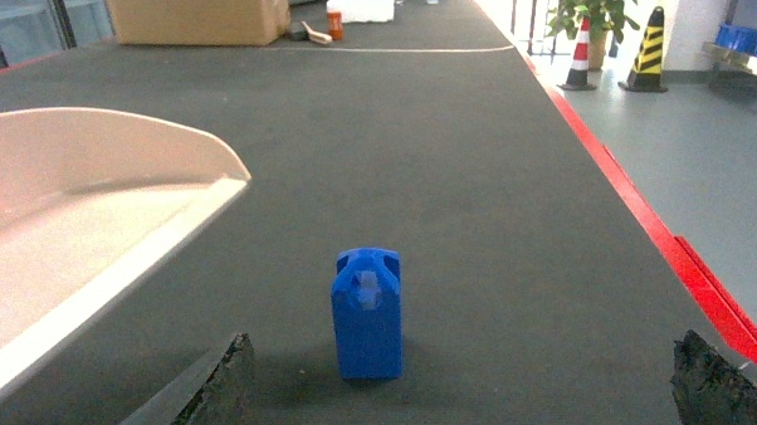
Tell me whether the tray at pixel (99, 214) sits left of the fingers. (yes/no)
Yes

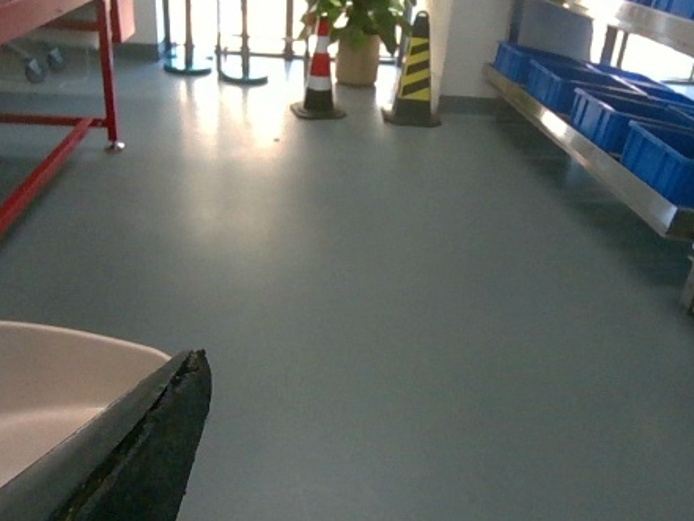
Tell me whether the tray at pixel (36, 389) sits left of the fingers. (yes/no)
Yes

